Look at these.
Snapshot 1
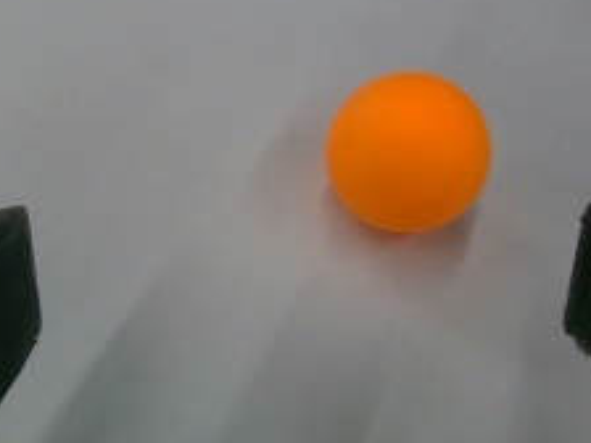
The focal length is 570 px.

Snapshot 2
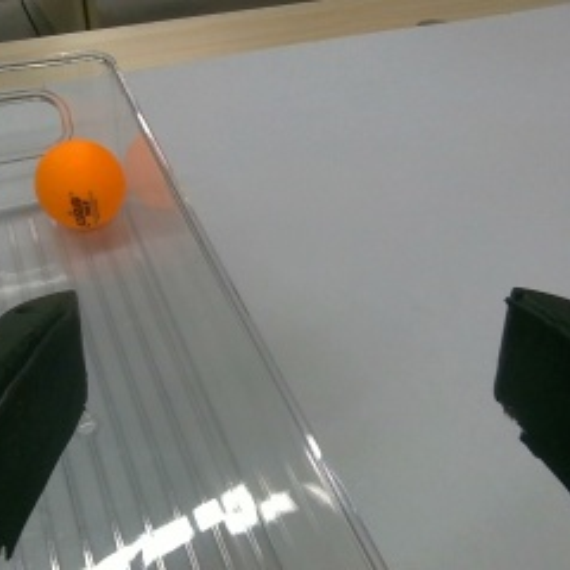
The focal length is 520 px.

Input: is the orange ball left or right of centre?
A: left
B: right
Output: A
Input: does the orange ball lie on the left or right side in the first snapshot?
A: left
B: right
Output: B
